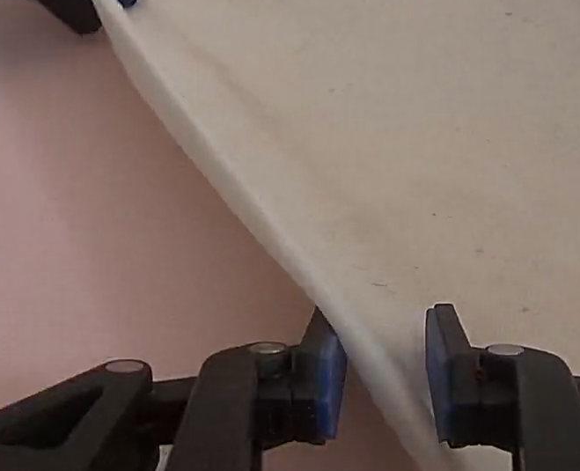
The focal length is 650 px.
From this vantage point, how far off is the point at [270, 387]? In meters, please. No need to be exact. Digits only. 0.10
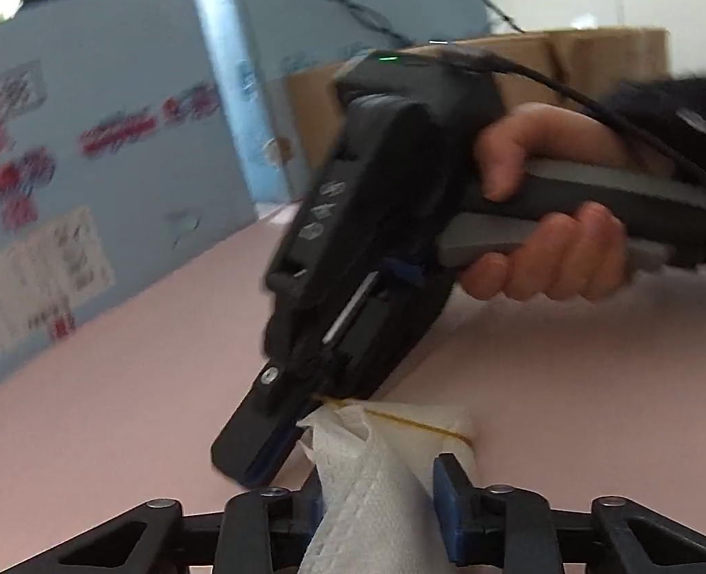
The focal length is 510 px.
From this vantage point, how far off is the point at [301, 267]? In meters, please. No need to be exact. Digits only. 0.17
